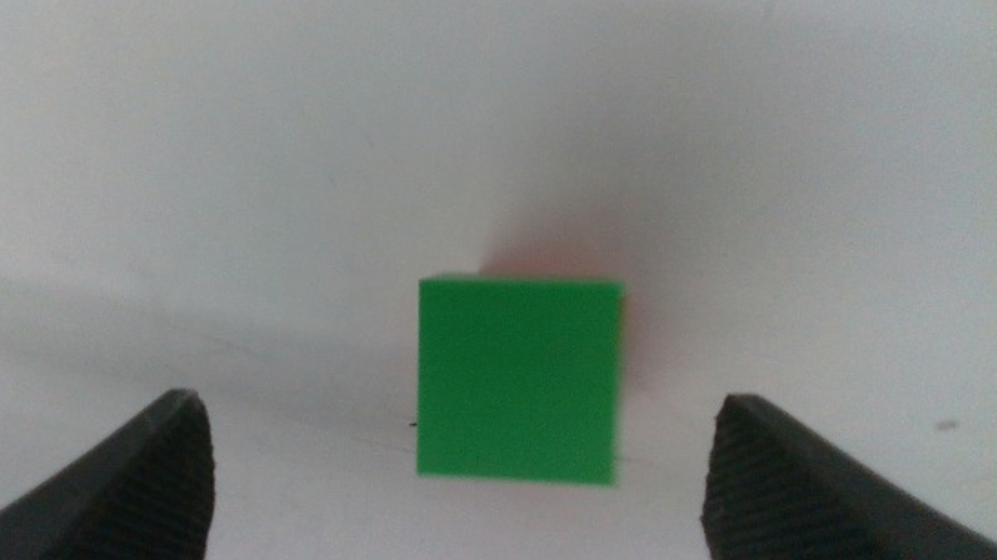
The left-right offset of the green cube at pixel [519, 377] with respect to the end effector is 2.0 centimeters right.
Projected onto the approach axis, the distance from the fingertips to the green cube at pixel [519, 377] comes to 8.8 centimeters.
